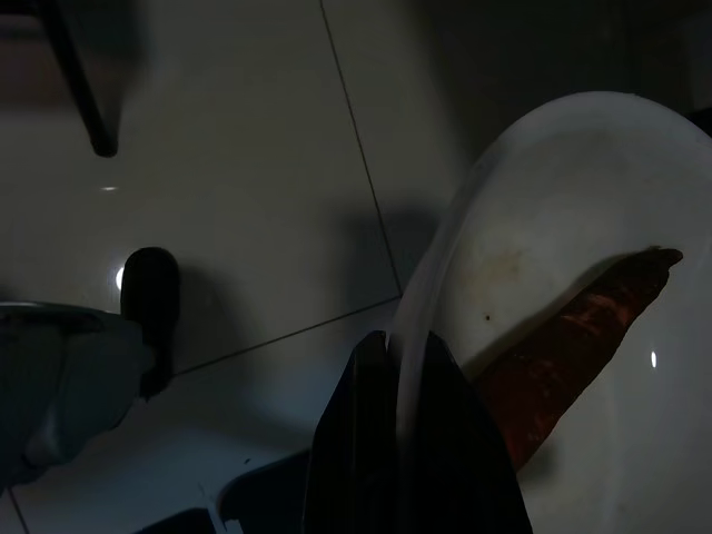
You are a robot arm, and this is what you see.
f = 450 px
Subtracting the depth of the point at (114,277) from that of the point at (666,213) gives -0.438m.
